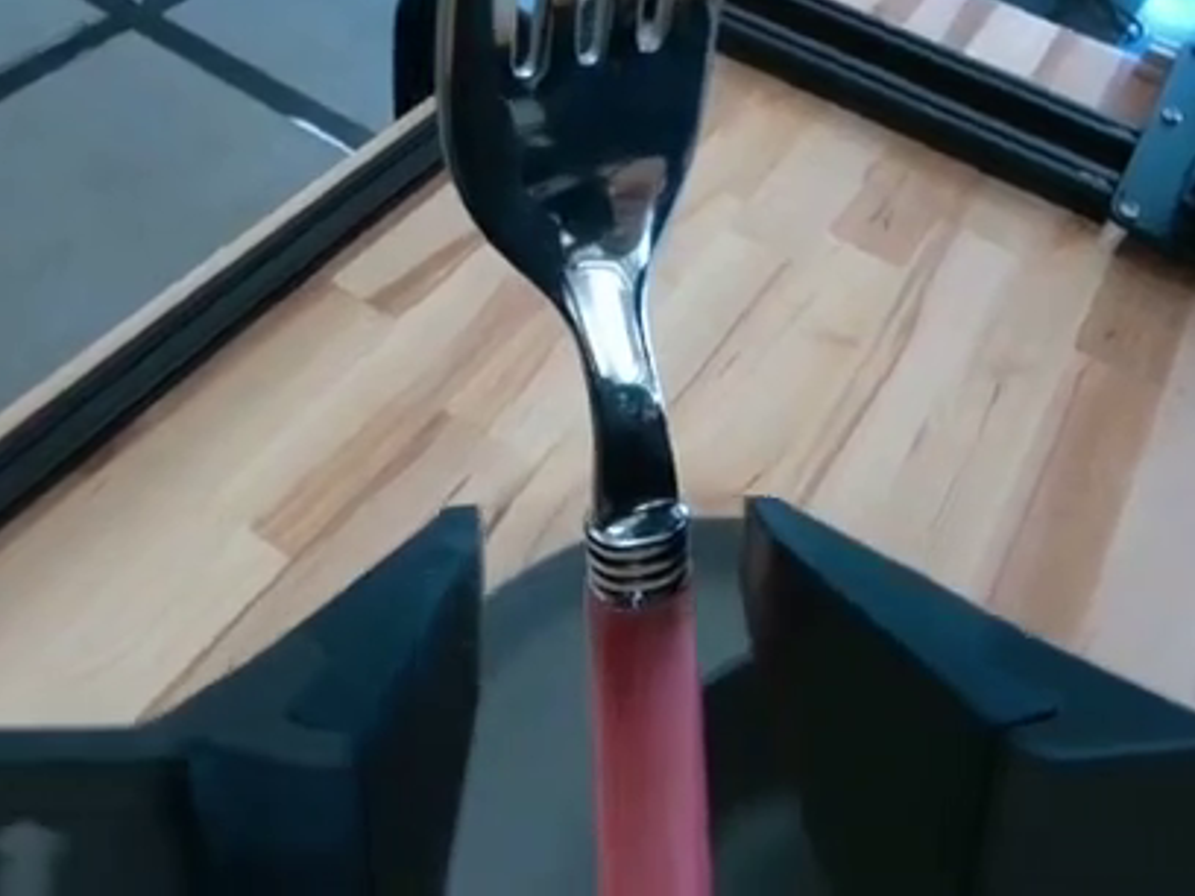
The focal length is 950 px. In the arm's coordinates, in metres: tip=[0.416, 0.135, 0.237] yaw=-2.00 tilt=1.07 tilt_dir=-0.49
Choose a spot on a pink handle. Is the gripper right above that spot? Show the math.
Pink handle: at (648, 704)
Going straight down, the gripper lands at: (601, 560)
Gap right in the picture ≈ 0.007 m
Gap up in the picture ≈ -0.011 m
Picture right, in the arm's axes = (cos(yaw), sin(yaw)) = (cos(-2.00), sin(-2.00)) = (-0.416, -0.909)
Picture up, in the arm's axes = (-sin(yaw), cos(yaw)) = (0.909, -0.416)
Move = gap right × picture right + gap up × picture up = 0.007 × (-0.416, -0.909) + (-0.011) × (0.909, -0.416) = (-0.013, -0.002) m
Target = tip + move = (0.416, 0.135) + (-0.013, -0.002) = (0.403, 0.133) m
Distance to move = √((-0.013)² + (-0.002)²) = 0.013 m
Lined up (within 0.02 m)? 0.013 < 0.02, so yes
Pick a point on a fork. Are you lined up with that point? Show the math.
Fork: at (572, 80)
Going straight down, the gripper lands at: (601, 560)
Gap right in the picture ≈ -0.007 m
Gap up in the picture ≈ 0.044 m
Picture right, in the arm's axes = (cos(yaw), sin(yaw)) = (cos(-2.00), sin(-2.00)) = (-0.416, -0.909)
Picture up, in the arm's axes = (-sin(yaw), cos(yaw)) = (0.909, -0.416)
Move = gap right × picture right + gap up × picture up = -0.007 × (-0.416, -0.909) + 0.044 × (0.909, -0.416) = (0.043, -0.012) m
Target = tip + move = (0.416, 0.135) + (0.043, -0.012) = (0.459, 0.123) m
Distance to move = √(0.043² + (-0.012)²) = 0.045 m
Lined up (within 0.02 m)? 0.045 ≥ 0.02, so no
